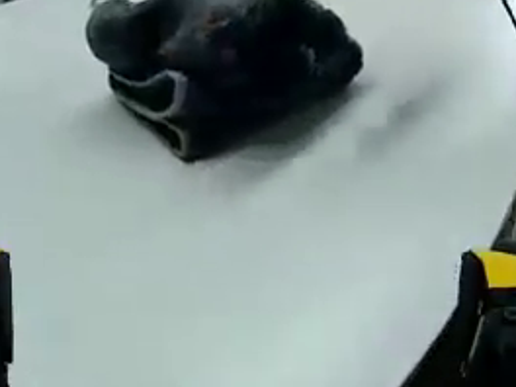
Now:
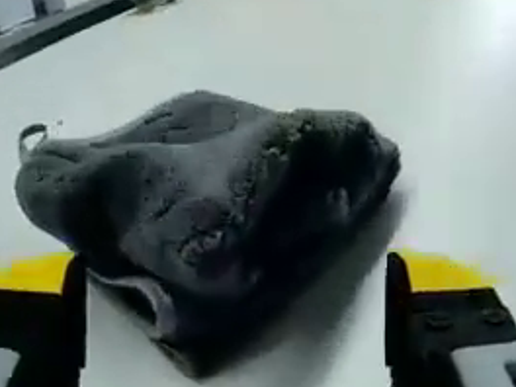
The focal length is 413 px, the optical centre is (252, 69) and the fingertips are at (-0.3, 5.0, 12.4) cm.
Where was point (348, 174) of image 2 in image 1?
[318, 41]
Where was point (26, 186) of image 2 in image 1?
[99, 16]
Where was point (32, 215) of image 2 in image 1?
[95, 40]
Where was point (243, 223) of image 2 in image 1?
[242, 32]
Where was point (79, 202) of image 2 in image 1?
[139, 21]
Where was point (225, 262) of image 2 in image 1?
[232, 49]
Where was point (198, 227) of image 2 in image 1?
[216, 31]
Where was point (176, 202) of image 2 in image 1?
[207, 14]
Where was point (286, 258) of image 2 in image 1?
[270, 82]
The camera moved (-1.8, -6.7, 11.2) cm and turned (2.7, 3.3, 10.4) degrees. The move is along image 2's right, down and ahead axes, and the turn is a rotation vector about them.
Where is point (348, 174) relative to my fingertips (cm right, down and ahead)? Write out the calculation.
Same point in image 1: (318, 41)
Lens distortion: small
Corrected for the turn = (318, 41) rotated by (-2.7, -3.3, -10.4) degrees = (289, 51)
Parallax in y = 51 - 174 = -123 px
Pixels from centre = 51 - 69 = -18 px
Depth = (focal length * move down - pixels from centre * move ahead) / parallax = (413 * (-6.7) - (-18) * 11.2) / (-123) = (-2767.1 - (-201.6)) / (-123) = -2565.5 / (-123) = 20.9 cm
Right of the camera: about 5.1 cm
Down from the camera: about 5.6 cm
From the fingertips = (right, down, depth) - fingertips = (5.1, 5.6, 20.9) - (-0.3, 5.0, 12.4) = (5.4, 0.6, 8.5) cm
Between the fingers? no
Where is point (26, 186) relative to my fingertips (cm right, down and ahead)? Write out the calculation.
Same point in image 1: (99, 16)
Lens distortion: too large to triangulate
Depth by eye: about 19.3 cm
Right of the camera: about -12.2 cm
Down from the camera: about 6.4 cm
From the fingertips = (right, down, depth) - fingertips = (-12.2, 6.4, 19.3) - (-0.3, 5.0, 12.4) = (-11.9, 1.4, 6.9) cm
Between the fingers? no
